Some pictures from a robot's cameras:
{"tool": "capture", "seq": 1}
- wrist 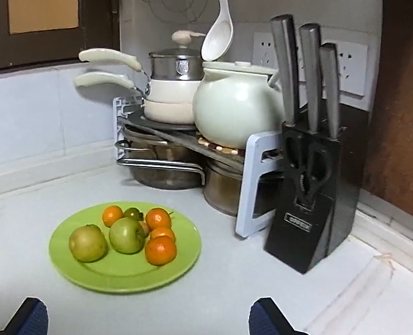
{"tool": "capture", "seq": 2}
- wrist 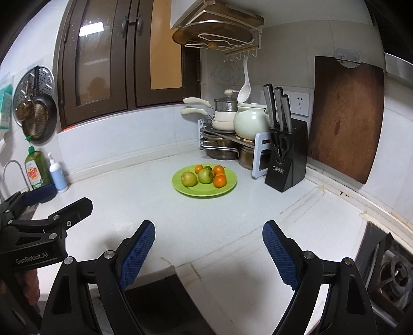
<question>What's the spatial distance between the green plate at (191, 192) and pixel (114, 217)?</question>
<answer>Somewhere around 0.241 meters.</answer>
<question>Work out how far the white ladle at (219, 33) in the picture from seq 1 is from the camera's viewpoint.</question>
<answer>0.544 meters.</answer>
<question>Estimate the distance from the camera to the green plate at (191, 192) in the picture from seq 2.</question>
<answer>Close to 0.469 meters.</answer>
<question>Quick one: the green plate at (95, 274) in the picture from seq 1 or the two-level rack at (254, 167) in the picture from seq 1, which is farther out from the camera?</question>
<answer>The two-level rack is the farther one.</answer>
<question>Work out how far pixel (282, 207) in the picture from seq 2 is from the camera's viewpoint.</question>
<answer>Around 0.416 meters.</answer>
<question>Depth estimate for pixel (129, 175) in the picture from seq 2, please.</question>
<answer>I'd estimate 0.602 meters.</answer>
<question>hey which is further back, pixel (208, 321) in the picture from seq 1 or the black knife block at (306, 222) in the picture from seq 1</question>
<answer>The black knife block at (306, 222) in the picture from seq 1.</answer>
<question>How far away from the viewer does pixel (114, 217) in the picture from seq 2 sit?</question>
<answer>Around 0.378 meters.</answer>
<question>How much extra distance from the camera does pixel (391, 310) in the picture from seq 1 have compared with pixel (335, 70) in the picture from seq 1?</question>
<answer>The gap is 0.063 meters.</answer>
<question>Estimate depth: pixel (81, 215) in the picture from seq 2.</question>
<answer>Depth: 0.106 meters.</answer>
